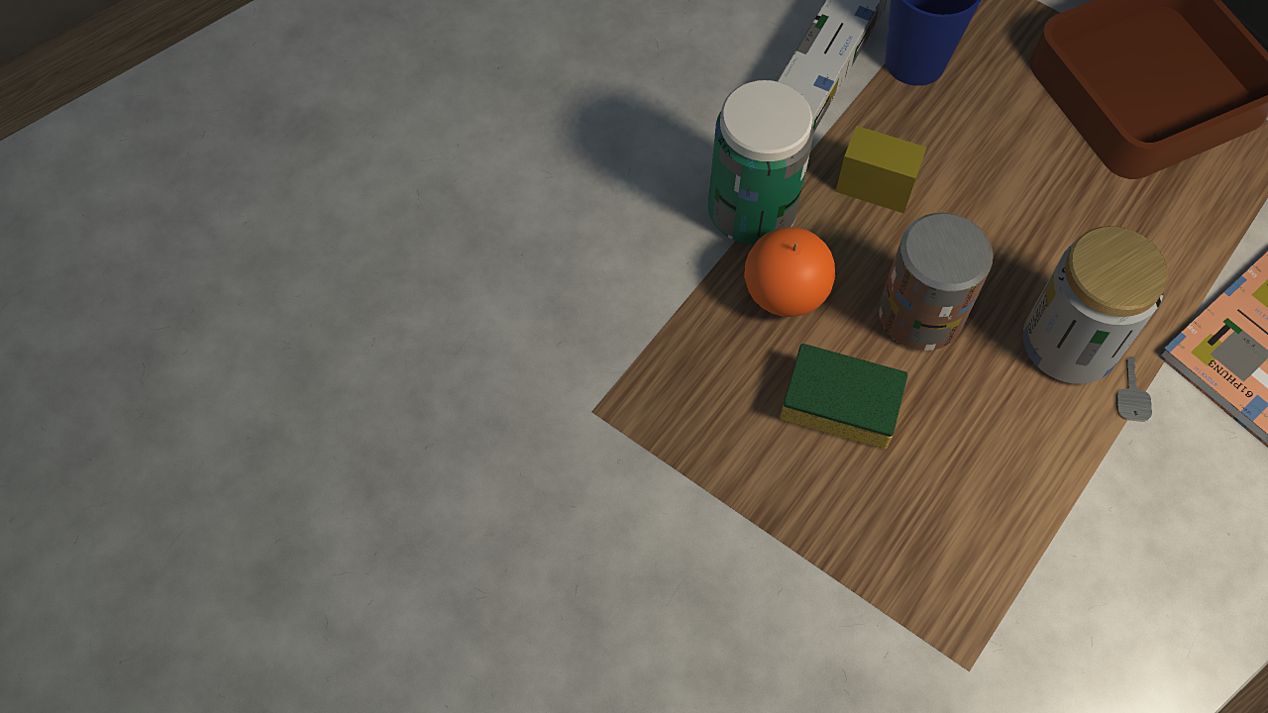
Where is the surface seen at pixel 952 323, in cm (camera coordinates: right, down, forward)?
(26.4, -2.8, 108.7)

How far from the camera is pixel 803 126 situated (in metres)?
1.066

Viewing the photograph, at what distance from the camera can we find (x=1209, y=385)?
110.0 centimetres

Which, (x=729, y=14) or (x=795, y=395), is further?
(x=729, y=14)

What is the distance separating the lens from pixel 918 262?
3.417 feet

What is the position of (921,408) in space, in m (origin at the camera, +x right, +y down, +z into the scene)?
(0.243, 0.044, 1.104)

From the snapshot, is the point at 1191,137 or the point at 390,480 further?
the point at 1191,137

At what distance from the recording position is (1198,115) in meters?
1.245

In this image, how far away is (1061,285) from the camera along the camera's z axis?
1033mm

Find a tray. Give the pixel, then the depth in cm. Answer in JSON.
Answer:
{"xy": [1153, 79], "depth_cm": 126.4}

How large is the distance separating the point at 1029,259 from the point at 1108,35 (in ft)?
0.922

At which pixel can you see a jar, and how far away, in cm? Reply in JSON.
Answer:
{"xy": [759, 159], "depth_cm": 106.5}

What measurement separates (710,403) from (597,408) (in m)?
0.095

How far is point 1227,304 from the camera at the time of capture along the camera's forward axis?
113.6cm

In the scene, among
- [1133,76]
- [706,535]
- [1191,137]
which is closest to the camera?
[706,535]

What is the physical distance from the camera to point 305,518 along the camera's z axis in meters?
1.056

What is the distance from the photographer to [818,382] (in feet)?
3.540

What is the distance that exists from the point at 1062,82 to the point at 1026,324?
0.862 feet

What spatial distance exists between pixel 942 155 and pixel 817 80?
137 mm
